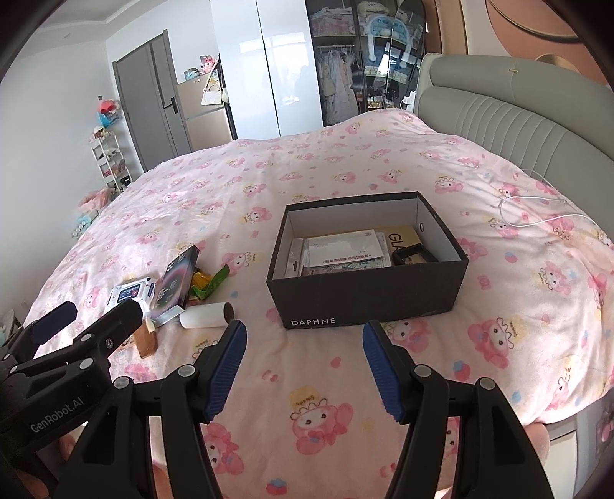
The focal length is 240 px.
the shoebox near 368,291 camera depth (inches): 12.8
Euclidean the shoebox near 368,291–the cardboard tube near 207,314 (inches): 10.6
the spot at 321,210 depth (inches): 19.8
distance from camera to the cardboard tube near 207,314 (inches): 15.0
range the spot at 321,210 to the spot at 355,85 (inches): 70.0
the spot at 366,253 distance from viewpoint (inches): 16.9
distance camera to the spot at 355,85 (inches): 60.9
